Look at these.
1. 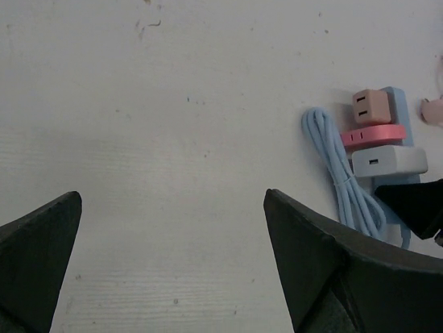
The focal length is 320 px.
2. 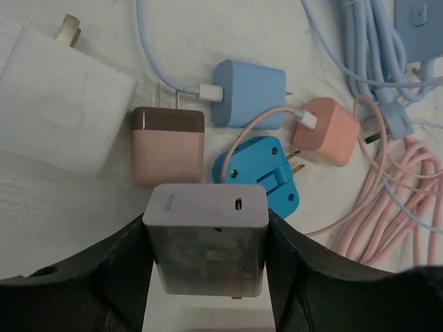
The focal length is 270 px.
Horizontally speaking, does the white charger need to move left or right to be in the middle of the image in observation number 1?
Left.
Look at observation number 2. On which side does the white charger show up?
Left.
